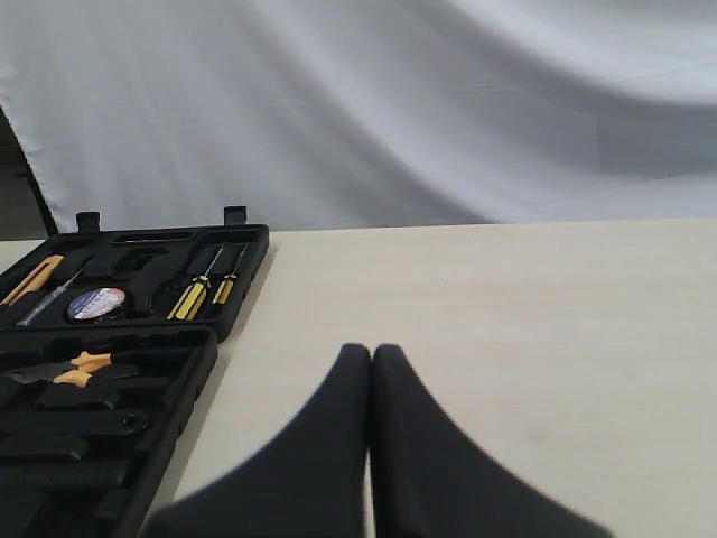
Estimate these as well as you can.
The point at (243, 423) sits four hundred ten millimetres from the camera.
The z-distance from the camera to the point at (301, 370) is four hundred sixty-one millimetres.
Of the two, the point at (444, 380) and the point at (62, 35), the farther is the point at (62, 35).
The z-distance from the camera to the point at (186, 429) is four hundred nine millimetres.
